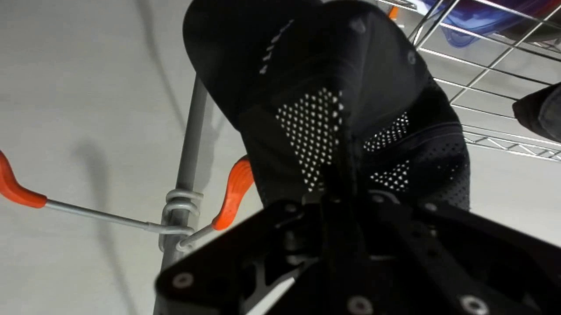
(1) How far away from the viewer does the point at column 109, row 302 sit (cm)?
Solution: 55.6 cm
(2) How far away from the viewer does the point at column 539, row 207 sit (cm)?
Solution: 76.1 cm
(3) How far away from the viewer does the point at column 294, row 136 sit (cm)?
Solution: 16.2 cm
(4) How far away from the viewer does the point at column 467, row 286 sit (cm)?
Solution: 7.4 cm
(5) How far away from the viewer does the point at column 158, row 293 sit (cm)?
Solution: 8.0 cm
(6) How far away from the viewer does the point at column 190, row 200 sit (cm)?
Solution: 51.0 cm
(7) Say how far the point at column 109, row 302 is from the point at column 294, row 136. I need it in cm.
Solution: 56.2 cm
